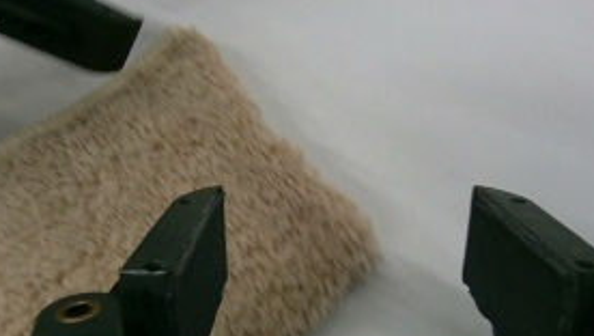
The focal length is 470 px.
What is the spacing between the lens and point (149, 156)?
184 mm

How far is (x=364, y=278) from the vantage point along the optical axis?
13.8 cm

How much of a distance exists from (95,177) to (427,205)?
125 millimetres

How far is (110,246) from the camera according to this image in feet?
0.54

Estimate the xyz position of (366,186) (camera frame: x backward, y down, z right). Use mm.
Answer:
(-157, 6, 24)

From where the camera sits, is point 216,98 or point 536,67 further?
point 216,98

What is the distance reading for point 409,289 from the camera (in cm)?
13.3

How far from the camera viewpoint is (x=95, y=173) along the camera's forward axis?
184 mm

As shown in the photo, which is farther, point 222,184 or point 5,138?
point 5,138

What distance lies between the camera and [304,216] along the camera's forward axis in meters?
0.15

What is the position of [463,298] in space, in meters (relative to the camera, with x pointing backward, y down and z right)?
(-0.129, 0.037, 0.047)

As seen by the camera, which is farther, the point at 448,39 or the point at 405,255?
the point at 448,39

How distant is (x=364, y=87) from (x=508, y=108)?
0.174ft

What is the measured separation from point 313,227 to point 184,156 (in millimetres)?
62

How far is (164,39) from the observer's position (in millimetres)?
220

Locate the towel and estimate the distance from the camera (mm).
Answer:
[119, 199], 175 mm

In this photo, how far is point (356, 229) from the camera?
144mm

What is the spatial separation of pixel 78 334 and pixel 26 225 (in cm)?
13.7
